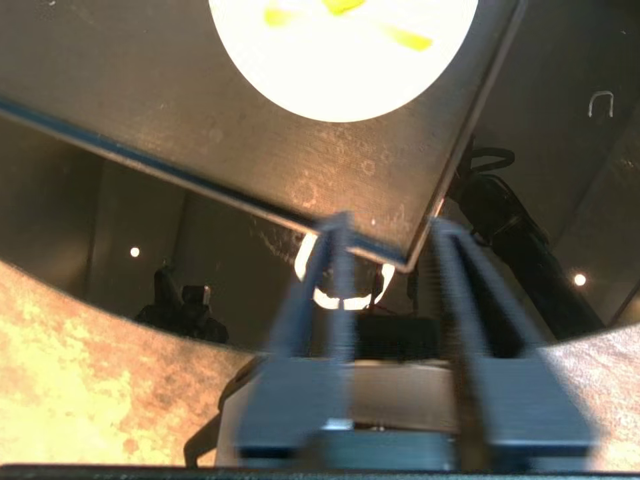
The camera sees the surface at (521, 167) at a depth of 228 mm.
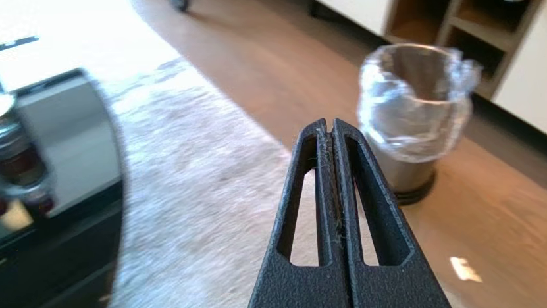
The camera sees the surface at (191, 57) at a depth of 1373 mm.
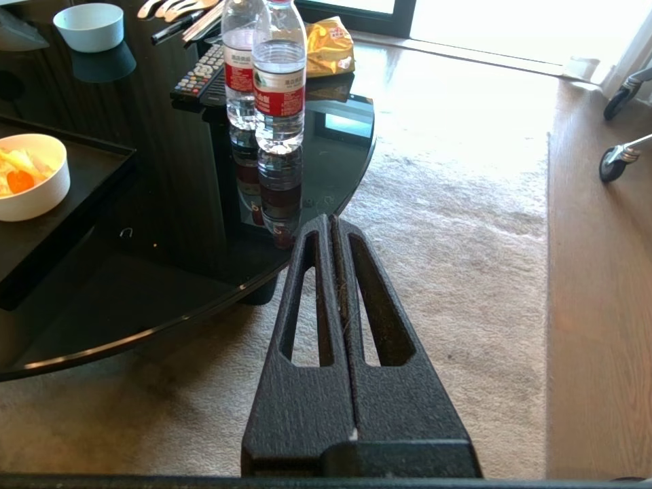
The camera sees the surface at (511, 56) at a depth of 1841 mm.
